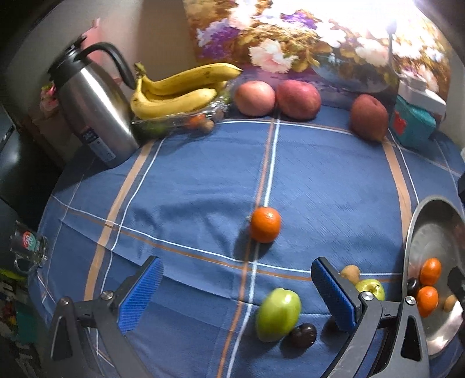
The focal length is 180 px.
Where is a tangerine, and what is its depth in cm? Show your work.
Pixel: (265, 224)
Edges: (263, 243), (267, 206)
Size in pixels = sqrt((267 - 263)^2 + (243 - 206)^2) = 37 px
Actual size ≈ 3.7 cm
Depth = focal length * actual size / size in pixels = 180 * 3.7 / 37 = 18.0 cm
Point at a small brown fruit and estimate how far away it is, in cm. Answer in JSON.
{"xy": [351, 272], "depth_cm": 13.8}
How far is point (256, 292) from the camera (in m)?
0.163
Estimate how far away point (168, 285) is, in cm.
17.9
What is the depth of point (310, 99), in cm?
23.0
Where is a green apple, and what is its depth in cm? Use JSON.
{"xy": [278, 314], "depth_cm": 12.3}
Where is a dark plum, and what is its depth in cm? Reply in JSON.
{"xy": [304, 334], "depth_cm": 12.1}
